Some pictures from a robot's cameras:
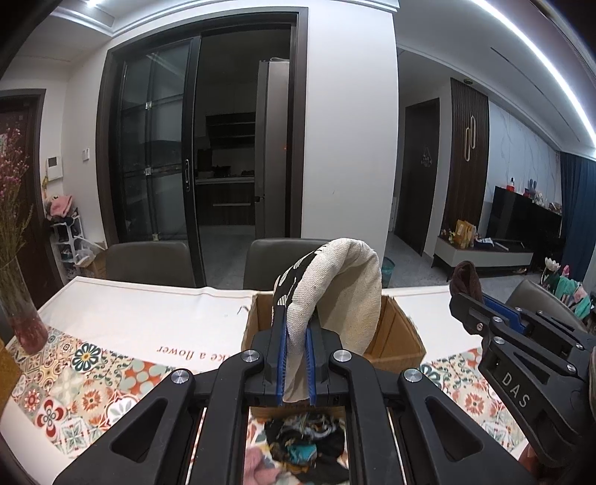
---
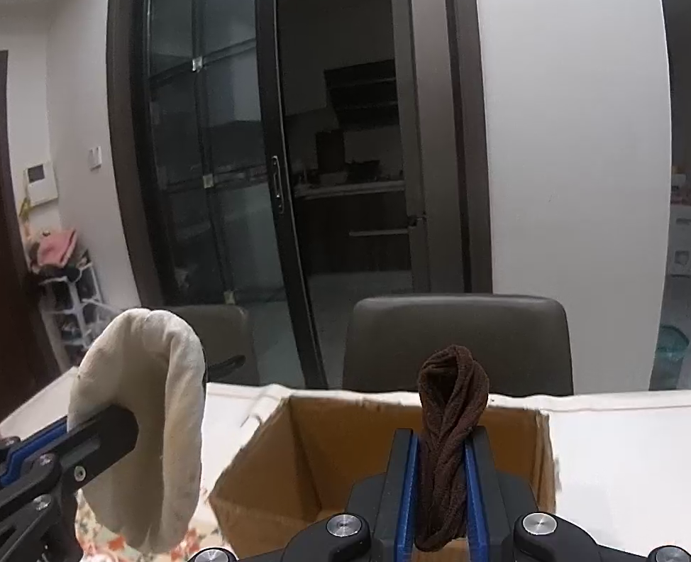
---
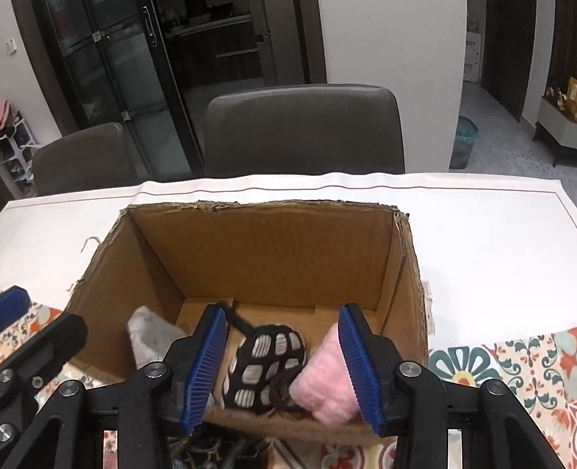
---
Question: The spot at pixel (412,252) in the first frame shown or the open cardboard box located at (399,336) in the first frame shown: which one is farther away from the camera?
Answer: I think the spot at pixel (412,252) in the first frame shown.

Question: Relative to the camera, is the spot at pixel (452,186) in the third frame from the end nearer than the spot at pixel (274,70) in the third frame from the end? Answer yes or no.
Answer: no

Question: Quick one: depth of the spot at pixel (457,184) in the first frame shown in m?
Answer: 2.0 m or so.

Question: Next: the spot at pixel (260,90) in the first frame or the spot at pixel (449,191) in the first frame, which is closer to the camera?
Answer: Closer: the spot at pixel (260,90) in the first frame

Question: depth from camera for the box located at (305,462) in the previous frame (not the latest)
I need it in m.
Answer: Close to 0.4 m.

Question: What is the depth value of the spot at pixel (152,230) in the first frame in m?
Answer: It's 1.5 m away.

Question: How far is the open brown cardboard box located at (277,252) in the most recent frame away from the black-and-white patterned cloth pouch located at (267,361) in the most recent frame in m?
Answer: I get 0.1 m.

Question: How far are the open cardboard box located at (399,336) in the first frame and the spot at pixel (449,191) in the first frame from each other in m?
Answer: Somewhere around 2.5 m.

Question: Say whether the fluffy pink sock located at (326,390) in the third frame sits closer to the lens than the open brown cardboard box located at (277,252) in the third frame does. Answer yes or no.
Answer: yes

